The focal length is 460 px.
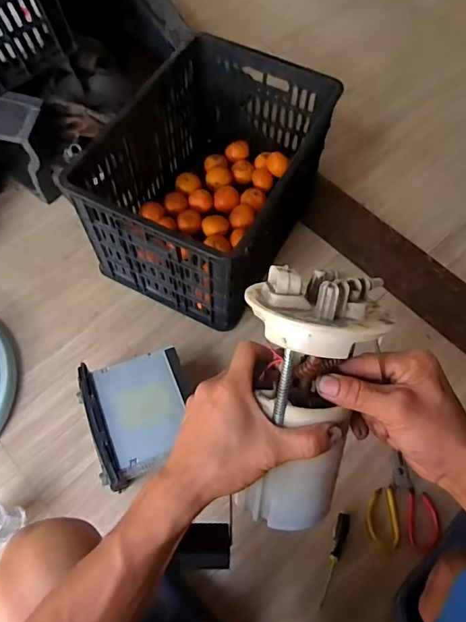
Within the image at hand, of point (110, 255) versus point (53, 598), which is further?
point (110, 255)

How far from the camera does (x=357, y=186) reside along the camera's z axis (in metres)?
1.17

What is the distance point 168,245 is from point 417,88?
0.99 metres

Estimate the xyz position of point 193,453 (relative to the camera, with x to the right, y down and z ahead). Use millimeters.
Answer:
(-30, 110, 349)

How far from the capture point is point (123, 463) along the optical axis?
2.330 feet

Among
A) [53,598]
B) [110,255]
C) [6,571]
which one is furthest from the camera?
[110,255]

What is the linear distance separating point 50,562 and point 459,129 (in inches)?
53.02

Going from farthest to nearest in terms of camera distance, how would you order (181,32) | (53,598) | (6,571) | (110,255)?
(181,32) → (110,255) → (6,571) → (53,598)

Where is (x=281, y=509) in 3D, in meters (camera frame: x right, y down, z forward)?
(0.042, 0.171, 0.388)

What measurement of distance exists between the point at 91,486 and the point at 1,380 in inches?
10.48

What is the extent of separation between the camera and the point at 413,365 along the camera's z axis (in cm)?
35.5

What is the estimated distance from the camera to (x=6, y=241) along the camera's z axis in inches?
41.08

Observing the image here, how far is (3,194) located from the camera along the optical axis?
109.3 centimetres

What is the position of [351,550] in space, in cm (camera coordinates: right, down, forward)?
(19.7, 40.0, 74.8)

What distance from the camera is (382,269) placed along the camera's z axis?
1.03 meters

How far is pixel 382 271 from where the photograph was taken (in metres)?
1.03

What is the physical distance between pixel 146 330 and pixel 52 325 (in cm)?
19.0

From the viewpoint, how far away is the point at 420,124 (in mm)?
1262

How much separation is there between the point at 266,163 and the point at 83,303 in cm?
51.8

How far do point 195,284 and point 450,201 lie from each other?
0.65 meters

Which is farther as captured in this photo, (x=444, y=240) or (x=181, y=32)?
(x=181, y=32)

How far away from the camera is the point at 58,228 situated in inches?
41.02

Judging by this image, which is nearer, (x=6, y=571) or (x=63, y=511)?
(x=6, y=571)
